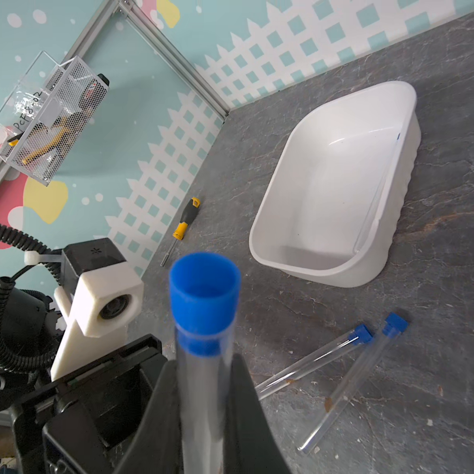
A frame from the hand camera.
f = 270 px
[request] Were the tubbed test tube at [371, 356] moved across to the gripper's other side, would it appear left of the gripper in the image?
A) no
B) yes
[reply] B)
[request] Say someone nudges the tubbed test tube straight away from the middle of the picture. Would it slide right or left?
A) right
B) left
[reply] A)
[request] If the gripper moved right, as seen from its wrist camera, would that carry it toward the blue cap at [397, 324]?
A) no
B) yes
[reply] B)
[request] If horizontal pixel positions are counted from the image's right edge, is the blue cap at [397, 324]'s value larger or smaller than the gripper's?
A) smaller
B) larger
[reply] A)
